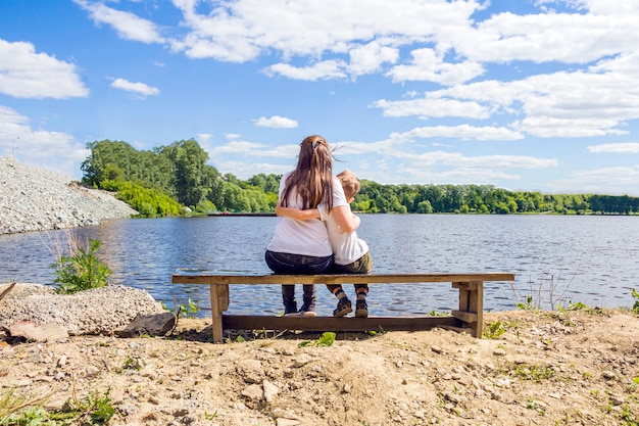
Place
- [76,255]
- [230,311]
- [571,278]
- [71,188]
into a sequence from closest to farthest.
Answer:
[76,255] < [230,311] < [571,278] < [71,188]

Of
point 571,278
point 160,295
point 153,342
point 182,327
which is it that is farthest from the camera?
point 571,278

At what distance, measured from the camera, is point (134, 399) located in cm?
394

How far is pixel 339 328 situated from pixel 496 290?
10.2 metres

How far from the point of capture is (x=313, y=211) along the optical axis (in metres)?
5.77

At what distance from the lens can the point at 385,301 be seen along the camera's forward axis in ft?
42.3

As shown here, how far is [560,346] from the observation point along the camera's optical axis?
571 cm

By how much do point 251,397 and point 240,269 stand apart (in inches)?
663

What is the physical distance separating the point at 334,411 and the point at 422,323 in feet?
8.43

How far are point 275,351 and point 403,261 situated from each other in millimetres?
19576

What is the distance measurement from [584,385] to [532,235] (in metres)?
44.9

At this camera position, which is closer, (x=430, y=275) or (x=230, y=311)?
(x=430, y=275)

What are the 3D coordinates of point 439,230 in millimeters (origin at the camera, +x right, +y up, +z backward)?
(12253, -1773, -54656)

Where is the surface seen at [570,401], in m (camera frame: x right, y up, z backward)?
(2.01, -1.52, -4.29)

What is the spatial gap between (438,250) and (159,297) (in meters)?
19.7

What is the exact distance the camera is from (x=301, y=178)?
5.88 meters

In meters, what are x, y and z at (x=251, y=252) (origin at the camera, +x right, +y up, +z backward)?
(-3.49, -2.05, -27.50)

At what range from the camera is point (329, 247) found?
6000 millimetres

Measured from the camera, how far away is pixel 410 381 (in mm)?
4324

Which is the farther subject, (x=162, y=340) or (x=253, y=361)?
(x=162, y=340)

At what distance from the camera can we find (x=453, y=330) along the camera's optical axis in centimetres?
609

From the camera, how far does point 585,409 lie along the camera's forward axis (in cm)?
419

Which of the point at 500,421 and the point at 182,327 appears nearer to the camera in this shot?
the point at 500,421
